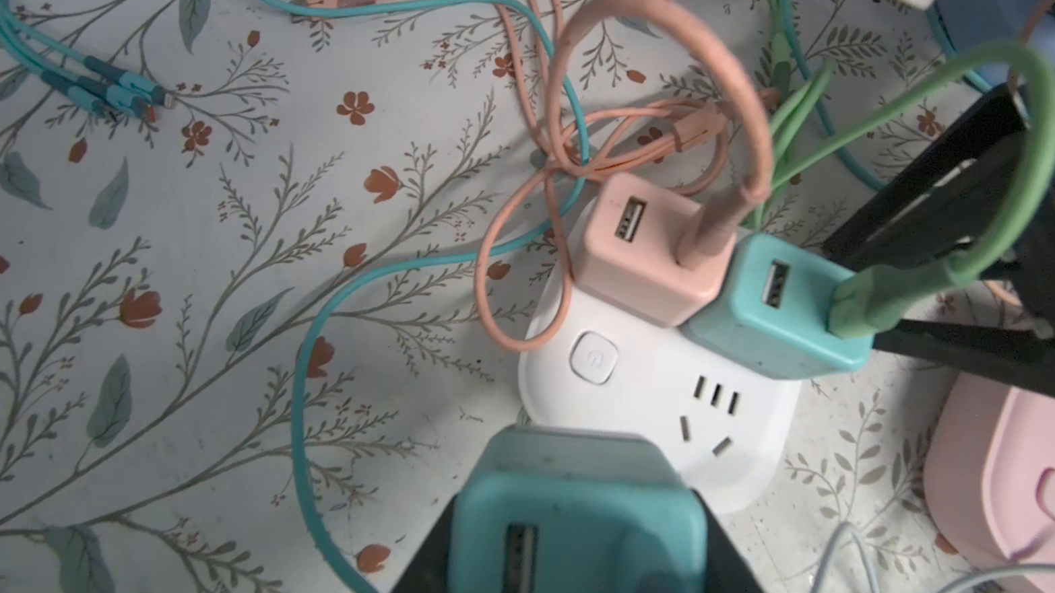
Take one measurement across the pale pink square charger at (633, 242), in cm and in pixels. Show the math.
True size ~ 4.1 cm
Edge pixels: (581, 218), (721, 284)
Apparent size = sqrt((721 - 581)**2 + (284 - 218)**2) = 155 px
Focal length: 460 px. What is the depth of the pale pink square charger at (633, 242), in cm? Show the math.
Distance from the camera = focal length * true size / apparent size = 460 * 4.1 / 155 = 12.2 cm
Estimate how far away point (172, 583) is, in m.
0.162
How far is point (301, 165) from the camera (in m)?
0.206
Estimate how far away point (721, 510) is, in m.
0.151
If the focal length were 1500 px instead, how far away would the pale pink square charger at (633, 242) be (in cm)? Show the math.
Distance from the camera = focal length * true size / apparent size = 1500 * 4.1 / 155 = 39.7 cm
